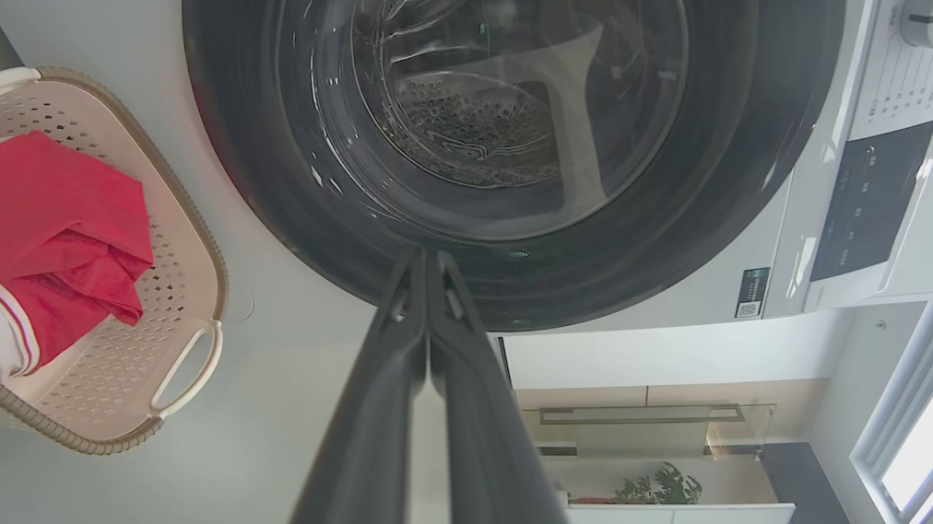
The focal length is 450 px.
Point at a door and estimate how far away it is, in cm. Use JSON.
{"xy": [252, 138], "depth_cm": 35.2}
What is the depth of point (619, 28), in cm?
33.8
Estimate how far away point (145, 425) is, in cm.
37.6
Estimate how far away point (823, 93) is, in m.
0.273
